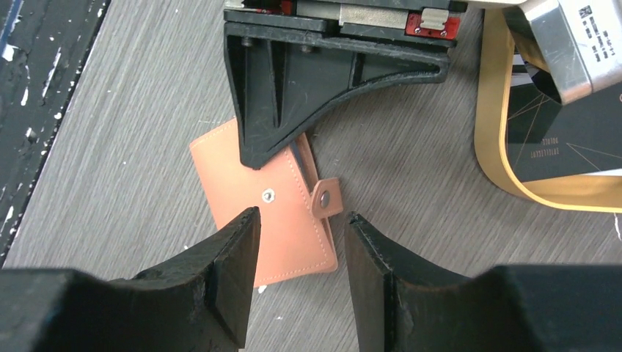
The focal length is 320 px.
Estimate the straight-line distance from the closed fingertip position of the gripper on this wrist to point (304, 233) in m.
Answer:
0.051

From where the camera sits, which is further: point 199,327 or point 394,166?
point 394,166

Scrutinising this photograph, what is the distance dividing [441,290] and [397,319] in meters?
0.025

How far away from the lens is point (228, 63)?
0.153 metres

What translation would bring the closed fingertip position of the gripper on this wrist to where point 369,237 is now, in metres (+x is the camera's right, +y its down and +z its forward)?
(0.024, 0.001, -0.043)

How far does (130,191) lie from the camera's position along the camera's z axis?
23.6cm

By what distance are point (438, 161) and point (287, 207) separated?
10.5 cm

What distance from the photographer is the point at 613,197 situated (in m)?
0.182

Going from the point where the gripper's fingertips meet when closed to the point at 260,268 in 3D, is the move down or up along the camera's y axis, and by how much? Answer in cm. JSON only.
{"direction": "down", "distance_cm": 3.9}

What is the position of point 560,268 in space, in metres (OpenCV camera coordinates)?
(0.028, 0.010, 0.035)

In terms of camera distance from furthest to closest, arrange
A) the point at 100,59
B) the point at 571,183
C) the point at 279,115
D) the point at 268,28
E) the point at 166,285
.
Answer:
the point at 100,59 > the point at 571,183 > the point at 279,115 > the point at 268,28 > the point at 166,285

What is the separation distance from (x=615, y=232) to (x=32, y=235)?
42.2 cm

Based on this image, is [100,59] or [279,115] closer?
[279,115]

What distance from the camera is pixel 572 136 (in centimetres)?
17.5

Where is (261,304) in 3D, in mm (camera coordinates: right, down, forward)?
(-34, 92, 234)

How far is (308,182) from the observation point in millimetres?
194

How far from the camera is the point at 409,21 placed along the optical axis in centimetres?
12.5

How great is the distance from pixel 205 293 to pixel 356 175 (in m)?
0.159

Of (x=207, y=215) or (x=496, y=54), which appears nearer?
(x=496, y=54)

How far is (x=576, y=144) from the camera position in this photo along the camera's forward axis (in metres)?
0.175

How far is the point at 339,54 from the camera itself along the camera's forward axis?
0.143 metres

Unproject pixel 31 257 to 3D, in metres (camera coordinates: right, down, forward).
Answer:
(-0.220, 0.062, 0.250)

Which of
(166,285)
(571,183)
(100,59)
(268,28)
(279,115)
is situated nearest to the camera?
(166,285)

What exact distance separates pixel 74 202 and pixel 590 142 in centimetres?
34.5

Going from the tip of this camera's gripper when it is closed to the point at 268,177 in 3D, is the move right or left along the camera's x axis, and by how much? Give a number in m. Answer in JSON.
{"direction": "left", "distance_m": 0.021}

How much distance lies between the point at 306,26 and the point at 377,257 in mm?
97

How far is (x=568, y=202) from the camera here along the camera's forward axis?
174mm
